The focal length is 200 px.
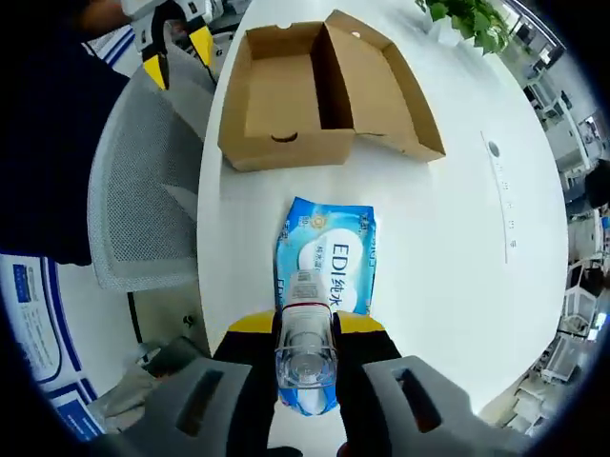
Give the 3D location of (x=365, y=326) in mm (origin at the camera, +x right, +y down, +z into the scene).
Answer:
(29, 49, 86)

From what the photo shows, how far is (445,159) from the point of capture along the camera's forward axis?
0.909 ft

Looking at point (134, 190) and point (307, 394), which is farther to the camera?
point (134, 190)

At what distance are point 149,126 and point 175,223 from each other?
180mm

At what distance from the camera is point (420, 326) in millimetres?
247

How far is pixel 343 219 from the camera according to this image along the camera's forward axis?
23.2 cm

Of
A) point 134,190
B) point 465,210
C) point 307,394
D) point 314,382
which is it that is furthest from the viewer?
point 465,210

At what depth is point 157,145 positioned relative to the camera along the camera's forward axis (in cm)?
25.1

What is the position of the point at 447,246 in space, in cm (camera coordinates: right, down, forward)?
(22.5, 3.4, 25.9)

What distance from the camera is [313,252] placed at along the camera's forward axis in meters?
0.230

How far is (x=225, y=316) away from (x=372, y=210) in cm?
25.5

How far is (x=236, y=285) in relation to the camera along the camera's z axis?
26.8 cm

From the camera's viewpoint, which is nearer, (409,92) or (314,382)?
(314,382)

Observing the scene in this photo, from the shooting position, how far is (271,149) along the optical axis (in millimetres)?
223

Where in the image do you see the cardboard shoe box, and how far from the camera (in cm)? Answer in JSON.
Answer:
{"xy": [285, 100], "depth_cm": 30.0}

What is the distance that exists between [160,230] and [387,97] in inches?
15.89

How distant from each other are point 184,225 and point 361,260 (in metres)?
0.266

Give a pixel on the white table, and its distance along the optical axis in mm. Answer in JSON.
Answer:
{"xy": [448, 238], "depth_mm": 261}

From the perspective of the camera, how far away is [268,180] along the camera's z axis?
285mm

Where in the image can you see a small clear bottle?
[305,333]
